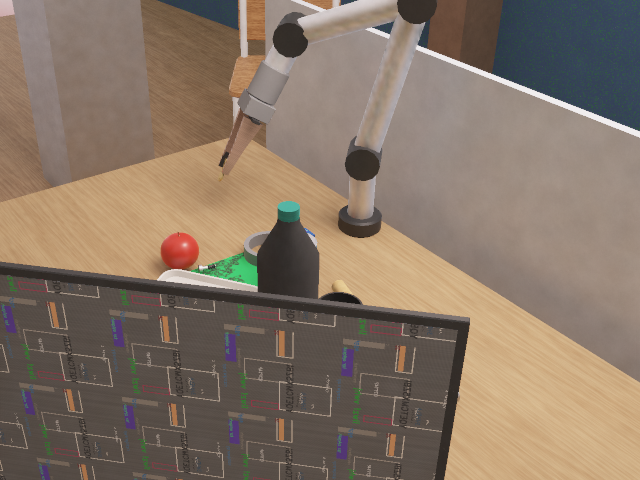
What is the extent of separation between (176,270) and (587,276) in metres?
0.73

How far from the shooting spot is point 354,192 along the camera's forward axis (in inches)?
61.09

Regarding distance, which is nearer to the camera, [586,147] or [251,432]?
[251,432]

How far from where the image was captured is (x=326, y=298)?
1.22 m

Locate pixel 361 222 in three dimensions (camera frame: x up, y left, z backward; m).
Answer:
(0.035, -0.083, -1.568)

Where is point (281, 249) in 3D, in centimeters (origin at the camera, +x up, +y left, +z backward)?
(-1.3, 5.2, -105.7)

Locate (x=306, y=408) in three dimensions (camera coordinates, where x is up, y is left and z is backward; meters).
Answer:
(-0.155, 0.012, -0.720)

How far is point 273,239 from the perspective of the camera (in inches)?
41.87

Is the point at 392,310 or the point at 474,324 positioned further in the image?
the point at 474,324

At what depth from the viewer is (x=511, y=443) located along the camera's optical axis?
1.12 meters

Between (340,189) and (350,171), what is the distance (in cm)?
35.5

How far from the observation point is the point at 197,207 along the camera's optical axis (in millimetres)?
1670

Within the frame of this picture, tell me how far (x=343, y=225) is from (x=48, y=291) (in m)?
0.94

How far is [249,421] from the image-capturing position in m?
0.74

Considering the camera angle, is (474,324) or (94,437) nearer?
(94,437)

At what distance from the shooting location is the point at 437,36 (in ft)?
12.14

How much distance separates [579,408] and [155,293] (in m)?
0.77

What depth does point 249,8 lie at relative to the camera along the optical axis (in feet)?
10.54

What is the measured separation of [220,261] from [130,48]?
1704 millimetres

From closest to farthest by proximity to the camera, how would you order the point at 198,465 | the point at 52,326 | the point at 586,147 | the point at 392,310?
the point at 392,310, the point at 52,326, the point at 198,465, the point at 586,147

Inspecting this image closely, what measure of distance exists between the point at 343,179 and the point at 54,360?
46.27 inches

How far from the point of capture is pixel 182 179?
1.77 metres

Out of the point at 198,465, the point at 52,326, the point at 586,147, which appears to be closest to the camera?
the point at 52,326
